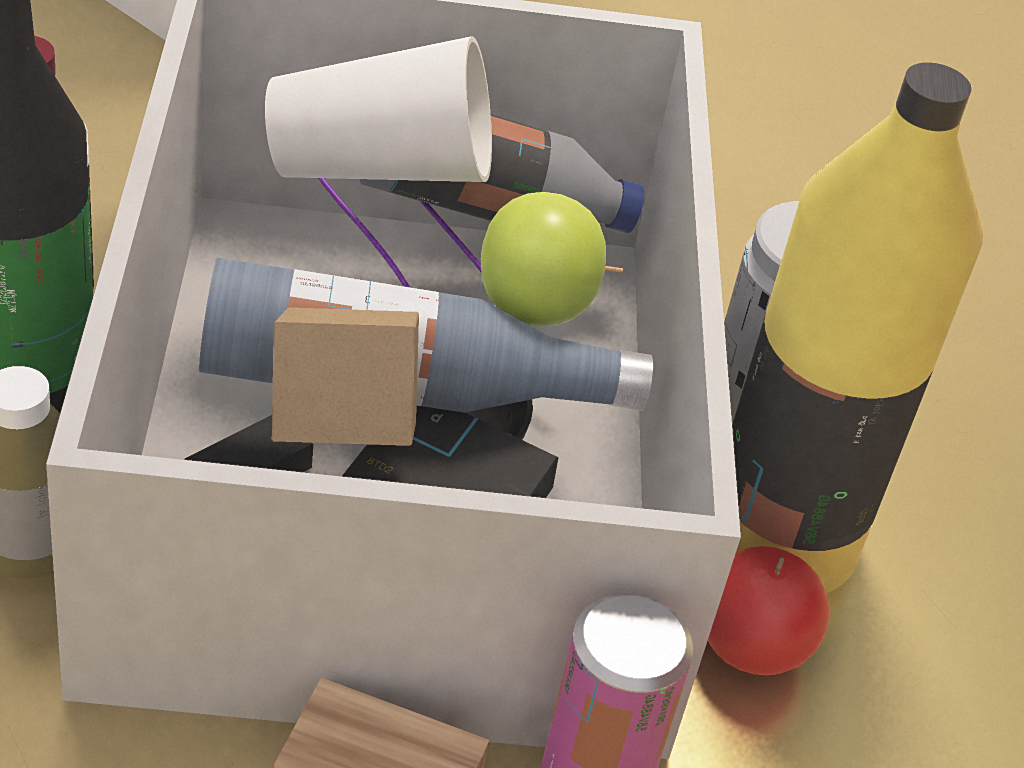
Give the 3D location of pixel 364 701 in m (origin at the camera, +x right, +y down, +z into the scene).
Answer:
(-0.070, 0.150, 0.889)

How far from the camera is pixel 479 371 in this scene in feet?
3.13

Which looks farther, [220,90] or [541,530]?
[220,90]

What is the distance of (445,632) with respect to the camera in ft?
2.86

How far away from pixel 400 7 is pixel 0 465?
364 mm

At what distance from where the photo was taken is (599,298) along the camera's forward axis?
1.17 meters

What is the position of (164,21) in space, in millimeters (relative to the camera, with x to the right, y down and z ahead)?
(-241, -251, 1304)

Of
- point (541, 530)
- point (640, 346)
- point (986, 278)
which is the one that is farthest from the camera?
point (986, 278)

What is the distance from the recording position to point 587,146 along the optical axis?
115.8 centimetres

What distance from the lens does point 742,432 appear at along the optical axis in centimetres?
97.9

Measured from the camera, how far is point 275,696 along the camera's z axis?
2.987ft

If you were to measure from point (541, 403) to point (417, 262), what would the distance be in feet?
0.45

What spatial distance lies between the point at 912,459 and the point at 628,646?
357mm

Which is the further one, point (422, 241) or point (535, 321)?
point (422, 241)

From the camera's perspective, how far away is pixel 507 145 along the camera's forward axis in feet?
3.52

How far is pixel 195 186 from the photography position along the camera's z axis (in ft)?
3.78

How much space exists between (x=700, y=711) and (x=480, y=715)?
12.0 cm

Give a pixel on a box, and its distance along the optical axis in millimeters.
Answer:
[345, 376], 889 millimeters
